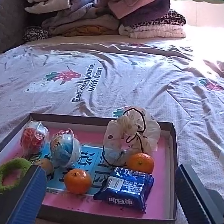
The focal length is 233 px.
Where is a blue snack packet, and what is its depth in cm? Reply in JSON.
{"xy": [124, 188], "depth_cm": 29.6}
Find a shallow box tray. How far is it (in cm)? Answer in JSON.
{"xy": [114, 223], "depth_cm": 25.5}
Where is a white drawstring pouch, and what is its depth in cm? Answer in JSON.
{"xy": [131, 133], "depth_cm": 38.2}
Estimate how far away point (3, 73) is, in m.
0.77
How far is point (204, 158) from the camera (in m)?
0.38
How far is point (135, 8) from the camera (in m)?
1.18
